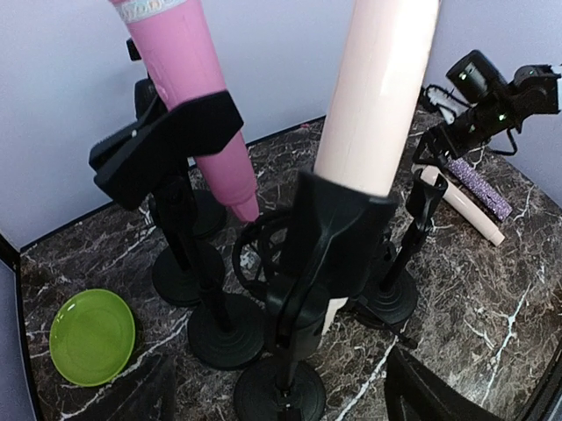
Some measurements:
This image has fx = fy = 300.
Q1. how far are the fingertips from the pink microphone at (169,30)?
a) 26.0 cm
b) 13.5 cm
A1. b)

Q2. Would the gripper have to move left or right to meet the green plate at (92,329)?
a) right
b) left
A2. b)

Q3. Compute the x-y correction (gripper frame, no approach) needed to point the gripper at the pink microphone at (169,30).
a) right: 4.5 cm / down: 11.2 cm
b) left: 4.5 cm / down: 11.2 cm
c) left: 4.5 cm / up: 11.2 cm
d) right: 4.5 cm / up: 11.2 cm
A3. c)

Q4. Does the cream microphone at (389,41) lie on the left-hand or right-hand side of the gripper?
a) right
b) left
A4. a)

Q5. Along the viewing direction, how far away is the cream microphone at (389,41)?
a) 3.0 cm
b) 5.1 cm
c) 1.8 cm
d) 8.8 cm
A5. d)

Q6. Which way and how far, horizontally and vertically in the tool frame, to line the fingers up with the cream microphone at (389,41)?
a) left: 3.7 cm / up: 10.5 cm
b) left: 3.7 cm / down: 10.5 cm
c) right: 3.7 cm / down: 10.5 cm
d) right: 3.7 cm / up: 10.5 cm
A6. d)

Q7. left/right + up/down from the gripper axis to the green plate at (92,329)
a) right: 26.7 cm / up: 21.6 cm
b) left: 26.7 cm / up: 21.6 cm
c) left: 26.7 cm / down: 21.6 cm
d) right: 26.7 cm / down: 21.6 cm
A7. c)

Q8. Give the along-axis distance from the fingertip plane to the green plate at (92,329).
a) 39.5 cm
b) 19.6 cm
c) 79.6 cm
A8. b)

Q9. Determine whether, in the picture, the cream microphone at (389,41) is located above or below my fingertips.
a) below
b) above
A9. b)

